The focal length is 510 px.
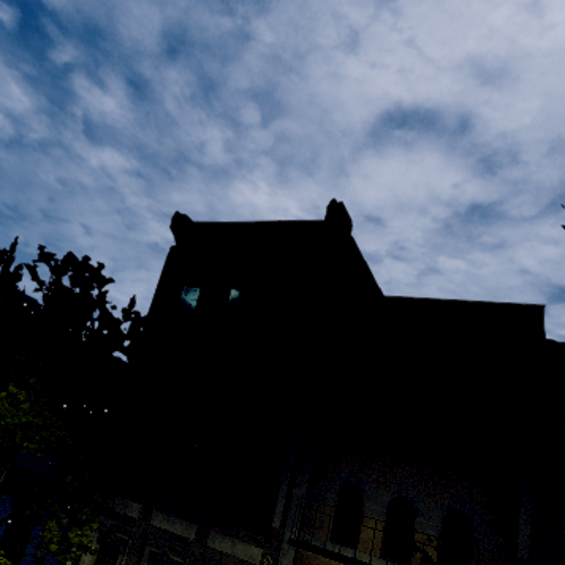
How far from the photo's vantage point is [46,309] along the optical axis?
9.76 m

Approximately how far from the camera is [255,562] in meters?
10.4

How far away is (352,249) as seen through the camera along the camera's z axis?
13.9m

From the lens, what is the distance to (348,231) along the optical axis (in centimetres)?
1324

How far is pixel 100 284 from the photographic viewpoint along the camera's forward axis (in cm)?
999

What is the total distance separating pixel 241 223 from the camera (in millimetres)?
13935

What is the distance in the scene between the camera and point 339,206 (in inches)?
493

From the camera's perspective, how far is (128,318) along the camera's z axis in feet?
43.2
